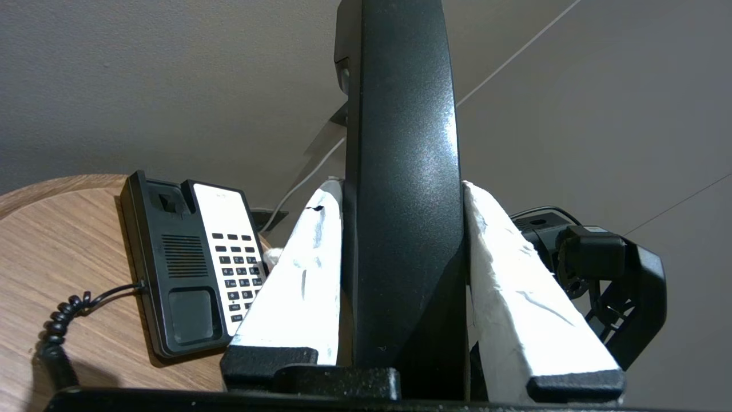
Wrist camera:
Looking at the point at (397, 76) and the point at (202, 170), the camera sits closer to the point at (397, 76).
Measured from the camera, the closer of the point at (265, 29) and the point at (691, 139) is the point at (265, 29).
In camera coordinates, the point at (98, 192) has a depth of 0.42 m.
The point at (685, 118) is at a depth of 0.70 m.
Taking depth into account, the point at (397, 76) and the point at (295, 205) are 0.88 m apart.
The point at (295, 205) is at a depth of 0.97 m.
